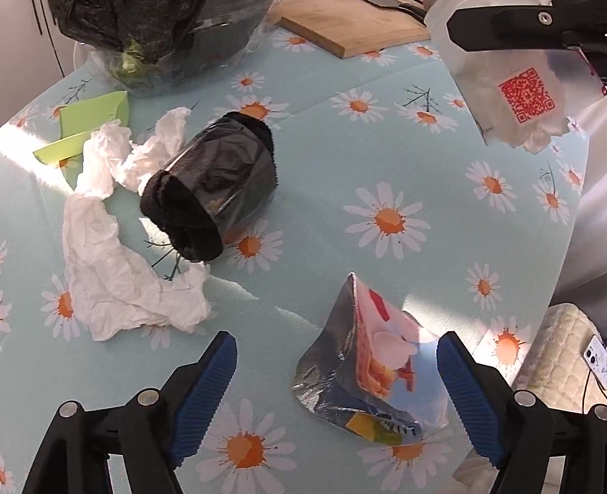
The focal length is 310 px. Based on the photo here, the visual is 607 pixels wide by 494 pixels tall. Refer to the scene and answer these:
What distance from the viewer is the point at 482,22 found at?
76 mm

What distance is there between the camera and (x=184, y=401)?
0.242 ft

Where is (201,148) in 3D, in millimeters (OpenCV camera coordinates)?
(-54, -51, 149)

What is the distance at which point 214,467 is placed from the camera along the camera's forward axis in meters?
0.138

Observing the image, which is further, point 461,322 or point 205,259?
point 461,322

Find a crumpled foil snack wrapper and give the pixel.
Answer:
(365, 374)

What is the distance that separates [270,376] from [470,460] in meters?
0.151

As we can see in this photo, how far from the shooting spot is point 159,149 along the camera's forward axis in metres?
0.164

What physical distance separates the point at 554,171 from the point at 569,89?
31.2cm

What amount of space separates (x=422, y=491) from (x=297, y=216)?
20.7cm

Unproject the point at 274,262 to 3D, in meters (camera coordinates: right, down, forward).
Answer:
(-0.019, 0.010, 0.198)

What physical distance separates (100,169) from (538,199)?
0.410m

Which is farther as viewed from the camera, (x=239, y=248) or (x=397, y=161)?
(x=397, y=161)

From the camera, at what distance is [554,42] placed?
0.202 ft

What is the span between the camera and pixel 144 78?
223 mm

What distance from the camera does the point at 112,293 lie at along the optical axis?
0.556 feet

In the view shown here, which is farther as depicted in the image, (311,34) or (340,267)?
(311,34)

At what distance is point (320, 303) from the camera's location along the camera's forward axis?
7.45 inches
